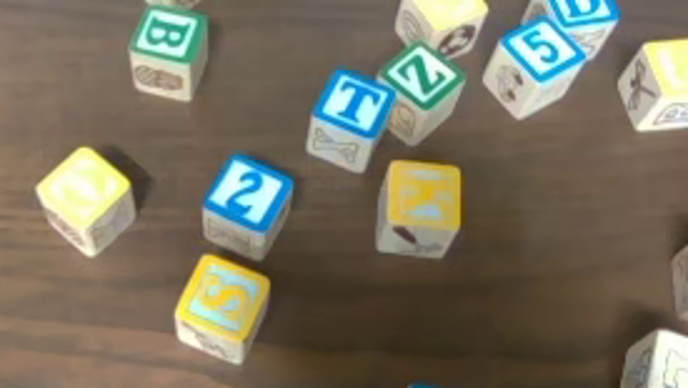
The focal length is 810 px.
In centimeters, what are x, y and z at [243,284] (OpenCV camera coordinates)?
(-4.0, 3.6, 32.0)

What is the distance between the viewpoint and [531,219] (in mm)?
389

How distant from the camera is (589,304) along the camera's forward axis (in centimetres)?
37.2

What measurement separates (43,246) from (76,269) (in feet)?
0.06

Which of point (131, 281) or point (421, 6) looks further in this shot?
point (421, 6)

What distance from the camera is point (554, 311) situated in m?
0.37

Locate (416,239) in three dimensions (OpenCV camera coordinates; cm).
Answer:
(2.9, 2.0, 35.5)

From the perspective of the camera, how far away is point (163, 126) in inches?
15.19

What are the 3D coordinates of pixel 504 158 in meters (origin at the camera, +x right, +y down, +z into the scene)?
(0.074, -0.016, 0.403)

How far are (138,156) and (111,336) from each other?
9.0cm

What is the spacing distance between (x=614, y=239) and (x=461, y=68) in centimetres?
11.1

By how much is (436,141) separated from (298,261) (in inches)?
3.66

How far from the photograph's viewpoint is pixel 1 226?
1.145ft

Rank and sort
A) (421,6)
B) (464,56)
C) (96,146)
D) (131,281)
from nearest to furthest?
1. (131,281)
2. (96,146)
3. (421,6)
4. (464,56)

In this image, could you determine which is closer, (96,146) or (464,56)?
(96,146)

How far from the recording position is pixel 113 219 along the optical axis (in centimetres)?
34.0

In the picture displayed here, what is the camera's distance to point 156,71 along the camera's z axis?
378mm

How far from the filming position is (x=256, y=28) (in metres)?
0.42

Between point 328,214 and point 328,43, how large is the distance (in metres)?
0.10

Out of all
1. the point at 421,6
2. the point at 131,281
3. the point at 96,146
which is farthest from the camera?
the point at 421,6

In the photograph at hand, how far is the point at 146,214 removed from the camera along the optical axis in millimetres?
362

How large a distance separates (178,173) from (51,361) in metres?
0.10
